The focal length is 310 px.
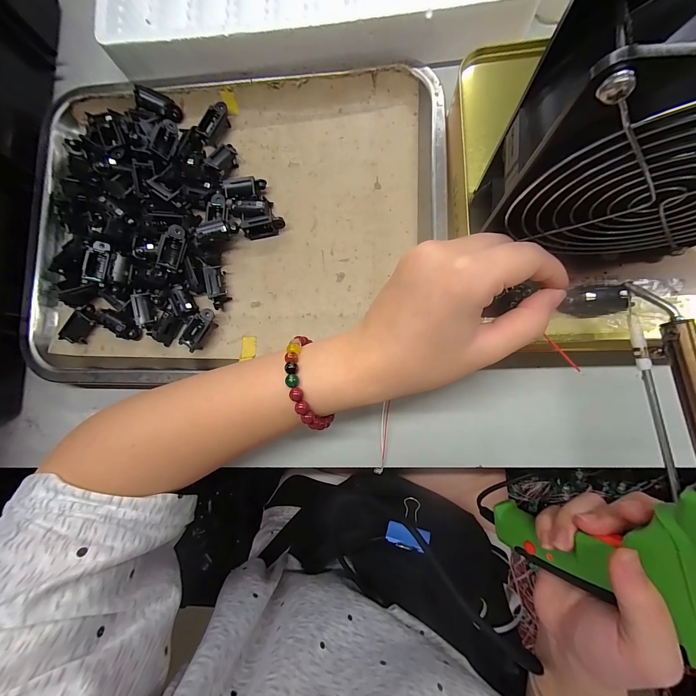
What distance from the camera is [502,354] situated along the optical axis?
0.552 ft

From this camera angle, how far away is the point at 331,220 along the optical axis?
0.262 metres

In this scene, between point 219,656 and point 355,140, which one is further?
point 355,140

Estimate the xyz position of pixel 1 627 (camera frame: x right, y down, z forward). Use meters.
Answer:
(-0.154, 0.124, 0.138)

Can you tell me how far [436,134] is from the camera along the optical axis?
241 mm

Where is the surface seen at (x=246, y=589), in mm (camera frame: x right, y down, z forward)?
(-85, 204, 262)

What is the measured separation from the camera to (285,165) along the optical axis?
0.887 feet

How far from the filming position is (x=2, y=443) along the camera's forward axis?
0.917ft

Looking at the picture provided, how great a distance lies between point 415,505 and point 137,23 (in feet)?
1.677

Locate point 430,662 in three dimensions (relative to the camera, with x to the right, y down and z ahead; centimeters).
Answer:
(6.5, 24.6, 24.3)

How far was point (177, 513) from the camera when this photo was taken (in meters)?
0.211

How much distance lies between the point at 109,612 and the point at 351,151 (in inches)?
13.64

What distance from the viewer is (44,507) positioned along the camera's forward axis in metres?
0.176

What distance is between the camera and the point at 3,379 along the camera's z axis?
29.3cm

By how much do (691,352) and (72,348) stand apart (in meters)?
0.424

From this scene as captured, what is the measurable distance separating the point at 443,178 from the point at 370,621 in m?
0.371

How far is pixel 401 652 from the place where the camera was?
24.7cm

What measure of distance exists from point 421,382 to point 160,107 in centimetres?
32.1

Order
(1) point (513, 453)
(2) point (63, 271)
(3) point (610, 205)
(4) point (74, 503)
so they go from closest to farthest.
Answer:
(3) point (610, 205) < (4) point (74, 503) < (1) point (513, 453) < (2) point (63, 271)

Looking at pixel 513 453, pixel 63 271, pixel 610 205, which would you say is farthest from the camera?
pixel 63 271

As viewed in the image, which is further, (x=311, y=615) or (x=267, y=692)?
(x=311, y=615)

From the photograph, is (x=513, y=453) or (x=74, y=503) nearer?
(x=74, y=503)

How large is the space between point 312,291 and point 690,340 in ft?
0.748
